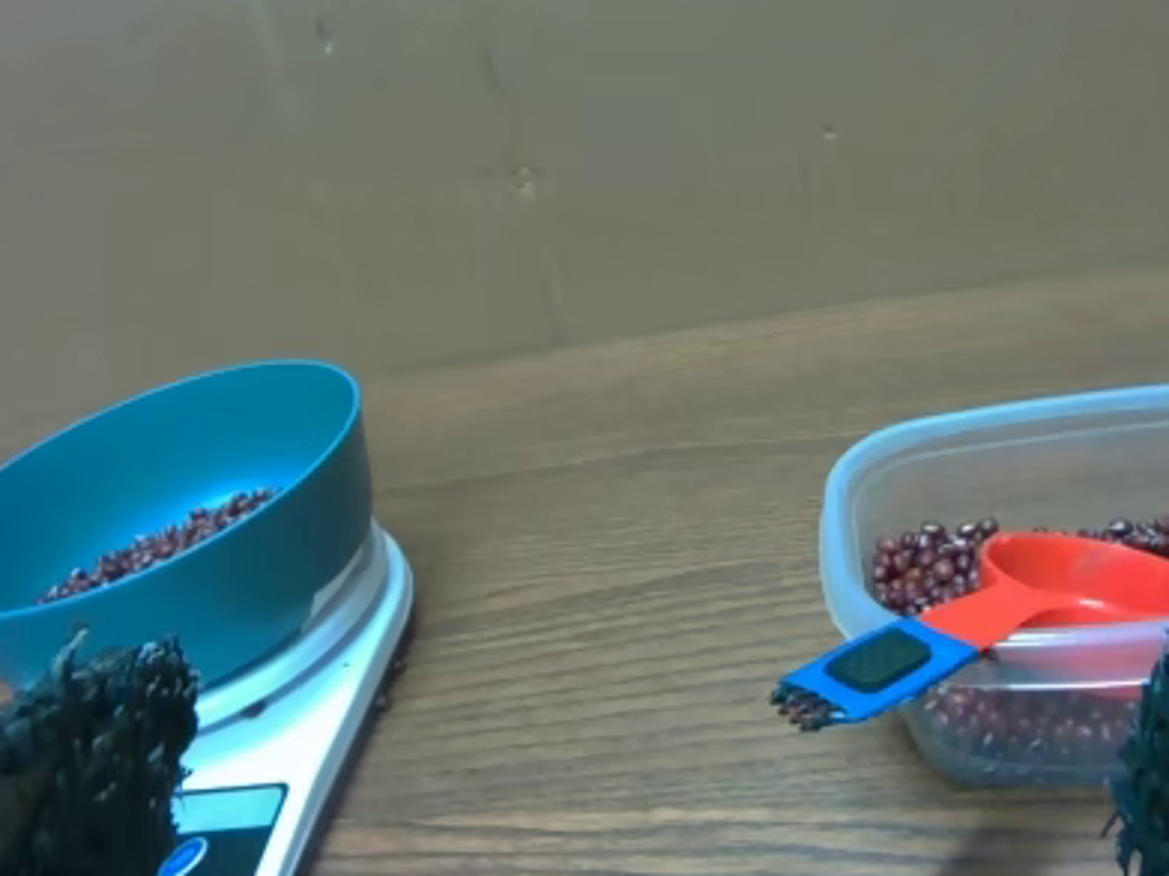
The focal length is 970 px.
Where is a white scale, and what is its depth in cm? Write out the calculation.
Pixel: (282, 719)
Edge pixels: (227, 682), (354, 743)
Span in the image = √((354 − 227)² + (743 − 682)²) = 141 px
Actual span ≈ 5.1 cm
Depth = focal length × actual span ÷ span in the image = 970 × 5.1 ÷ 141 = 35.1 cm
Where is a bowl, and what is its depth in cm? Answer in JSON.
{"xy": [249, 426], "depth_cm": 44.7}
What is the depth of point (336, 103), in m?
0.607
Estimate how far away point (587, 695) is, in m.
0.361
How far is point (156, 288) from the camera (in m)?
0.681
